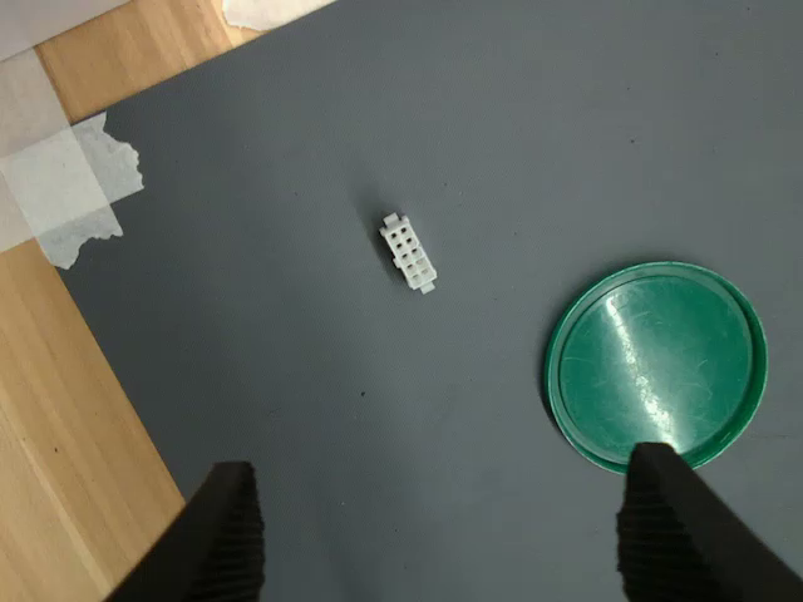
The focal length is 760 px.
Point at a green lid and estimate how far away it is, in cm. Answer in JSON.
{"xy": [656, 356], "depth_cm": 29.8}
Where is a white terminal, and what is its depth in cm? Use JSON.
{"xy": [410, 260], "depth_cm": 28.0}
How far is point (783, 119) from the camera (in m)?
0.289
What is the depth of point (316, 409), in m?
0.299
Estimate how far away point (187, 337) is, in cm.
29.2
